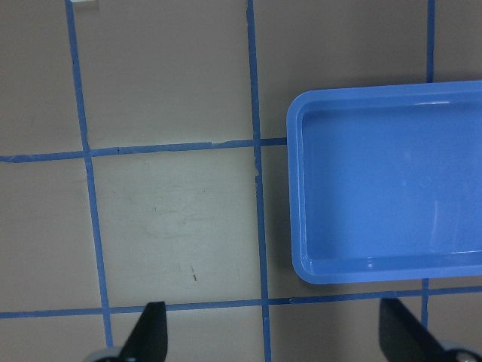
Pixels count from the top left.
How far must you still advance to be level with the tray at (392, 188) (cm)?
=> 34.0 cm.
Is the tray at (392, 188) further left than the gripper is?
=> No.
